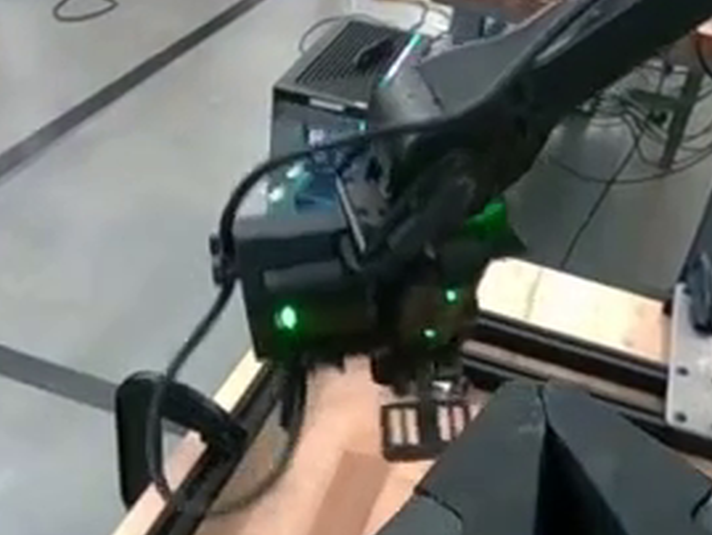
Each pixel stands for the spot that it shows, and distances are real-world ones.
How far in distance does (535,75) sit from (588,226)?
1.97 m

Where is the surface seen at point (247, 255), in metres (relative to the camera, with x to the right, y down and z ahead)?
(-0.051, -0.006, 0.424)

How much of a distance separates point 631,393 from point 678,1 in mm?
363

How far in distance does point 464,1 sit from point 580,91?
1.23m

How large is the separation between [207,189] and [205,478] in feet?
6.30

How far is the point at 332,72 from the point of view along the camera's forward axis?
1866 mm

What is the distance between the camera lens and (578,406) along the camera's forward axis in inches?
3.70

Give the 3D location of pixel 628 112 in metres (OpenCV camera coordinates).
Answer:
(0.895, -0.508, 2.726)

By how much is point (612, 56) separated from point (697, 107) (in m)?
2.53

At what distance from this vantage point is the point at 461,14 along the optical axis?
1618mm

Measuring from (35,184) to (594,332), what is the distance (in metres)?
1.97

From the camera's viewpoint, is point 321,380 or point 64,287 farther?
point 64,287

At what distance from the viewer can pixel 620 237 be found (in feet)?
7.41

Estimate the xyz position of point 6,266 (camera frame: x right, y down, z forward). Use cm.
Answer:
(-79.5, -0.2, 209.3)

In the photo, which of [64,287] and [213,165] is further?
[213,165]

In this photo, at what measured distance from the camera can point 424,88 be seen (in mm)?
411

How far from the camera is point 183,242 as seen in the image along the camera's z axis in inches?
87.84

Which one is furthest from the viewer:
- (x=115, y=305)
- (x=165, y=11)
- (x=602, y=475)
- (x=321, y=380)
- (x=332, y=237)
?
(x=165, y=11)

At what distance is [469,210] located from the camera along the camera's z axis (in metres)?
0.40

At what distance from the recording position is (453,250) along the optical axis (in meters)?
0.43

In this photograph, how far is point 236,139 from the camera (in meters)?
2.67

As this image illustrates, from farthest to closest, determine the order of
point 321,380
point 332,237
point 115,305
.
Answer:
1. point 115,305
2. point 321,380
3. point 332,237

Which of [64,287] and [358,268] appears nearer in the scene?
[358,268]
